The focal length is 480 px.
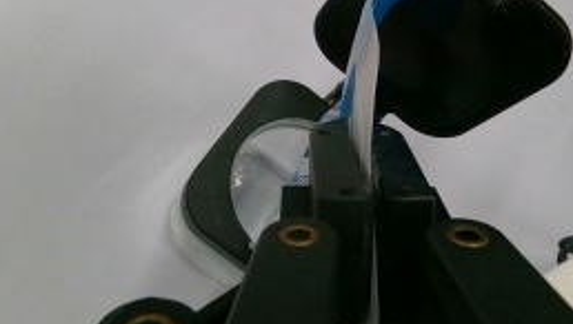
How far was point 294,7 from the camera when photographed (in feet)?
1.007

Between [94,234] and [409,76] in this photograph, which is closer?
[409,76]

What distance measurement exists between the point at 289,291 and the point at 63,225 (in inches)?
7.79

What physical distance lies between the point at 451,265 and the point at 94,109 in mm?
222

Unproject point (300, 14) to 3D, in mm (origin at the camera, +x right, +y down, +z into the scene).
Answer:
(10, -95, 307)

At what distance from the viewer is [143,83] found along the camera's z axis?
262mm

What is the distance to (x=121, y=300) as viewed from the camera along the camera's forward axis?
230mm

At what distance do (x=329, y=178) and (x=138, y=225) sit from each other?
0.174 m

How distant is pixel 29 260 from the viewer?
0.732 ft

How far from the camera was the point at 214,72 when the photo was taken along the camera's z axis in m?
0.277

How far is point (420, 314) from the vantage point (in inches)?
3.27

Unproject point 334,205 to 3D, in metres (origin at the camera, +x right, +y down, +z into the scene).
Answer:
(0.008, 0.008, 0.084)

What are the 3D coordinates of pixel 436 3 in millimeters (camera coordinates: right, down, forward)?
(48, -51, 153)

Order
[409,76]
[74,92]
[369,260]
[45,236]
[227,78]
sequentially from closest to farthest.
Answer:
[369,260] → [409,76] → [45,236] → [74,92] → [227,78]

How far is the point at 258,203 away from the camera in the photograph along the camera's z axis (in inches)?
10.42

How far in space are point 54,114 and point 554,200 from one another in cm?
32.5

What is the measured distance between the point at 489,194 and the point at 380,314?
0.858 feet

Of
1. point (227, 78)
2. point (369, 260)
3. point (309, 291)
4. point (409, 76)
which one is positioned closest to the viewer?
point (309, 291)

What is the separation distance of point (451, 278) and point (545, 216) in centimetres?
30.8

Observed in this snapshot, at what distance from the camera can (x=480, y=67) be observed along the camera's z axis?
0.530ft

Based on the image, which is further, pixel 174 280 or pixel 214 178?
pixel 174 280

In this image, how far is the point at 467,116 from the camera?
18.0 cm
